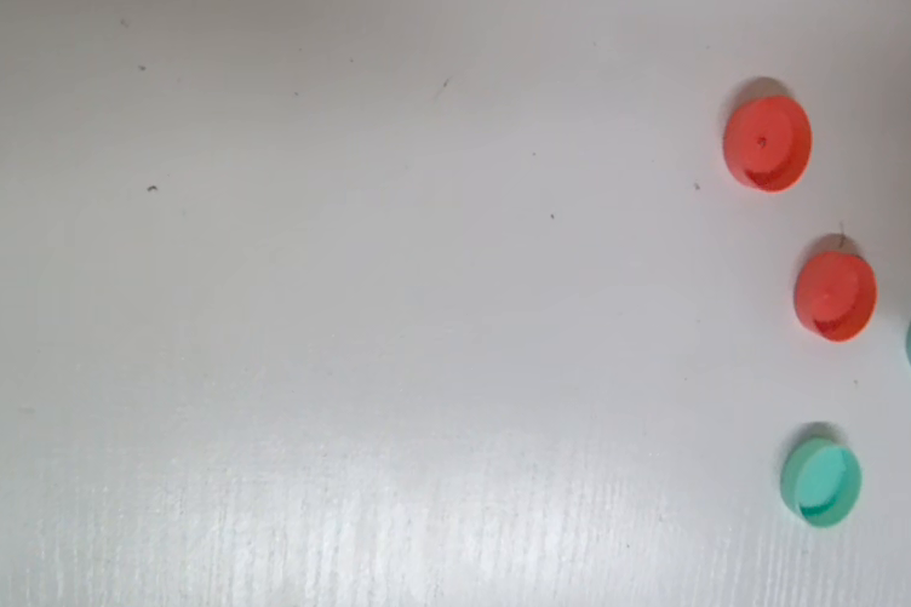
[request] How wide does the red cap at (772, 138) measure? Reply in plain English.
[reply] The span of the red cap at (772, 138) from edge to edge is 2.8 cm.
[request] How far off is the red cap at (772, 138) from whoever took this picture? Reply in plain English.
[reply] In this image, the depth of the red cap at (772, 138) is roughly 24.4 cm.
